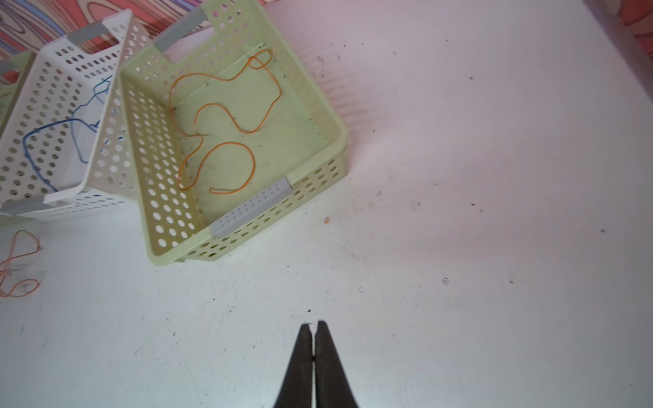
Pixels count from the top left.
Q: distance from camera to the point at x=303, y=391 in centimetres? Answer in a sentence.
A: That's 6.3 cm.
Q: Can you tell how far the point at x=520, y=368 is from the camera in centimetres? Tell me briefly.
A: Looks like 20.2 cm.
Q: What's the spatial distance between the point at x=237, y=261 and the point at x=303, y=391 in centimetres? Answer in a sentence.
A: My estimate is 23.6 cm.
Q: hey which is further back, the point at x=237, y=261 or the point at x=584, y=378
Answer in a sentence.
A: The point at x=237, y=261, it's more distant.
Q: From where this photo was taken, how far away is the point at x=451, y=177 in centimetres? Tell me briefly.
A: Approximately 25.4 cm.
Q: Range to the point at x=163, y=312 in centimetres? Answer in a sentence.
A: The depth is 27.7 cm.
